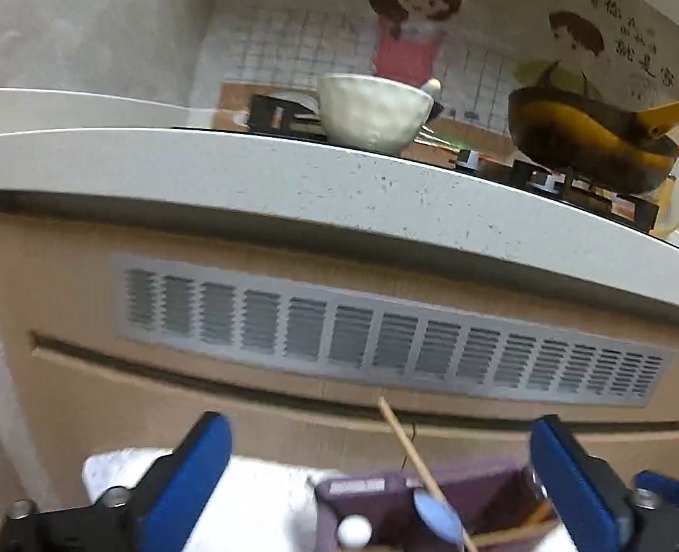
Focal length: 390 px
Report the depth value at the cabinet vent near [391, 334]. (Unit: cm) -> 31.7
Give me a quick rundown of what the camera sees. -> It's a kitchen seen from below counter height, with a white bowl and a dark pan with a yellow handle up on the stove area. Under the counter is a wood-tone cabinet front with a long grey vent. In the foreground, a purple container holding utensils sits between blue-padded gripper fingers, next to something white.
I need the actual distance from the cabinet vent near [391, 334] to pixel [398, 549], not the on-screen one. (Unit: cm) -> 19.4
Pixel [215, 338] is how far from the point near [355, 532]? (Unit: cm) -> 19.6
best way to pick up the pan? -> Grip it by the yellow handle, keep it level.
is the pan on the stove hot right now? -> Can't tell its temperature from a photo.
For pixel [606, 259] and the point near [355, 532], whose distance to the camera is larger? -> pixel [606, 259]
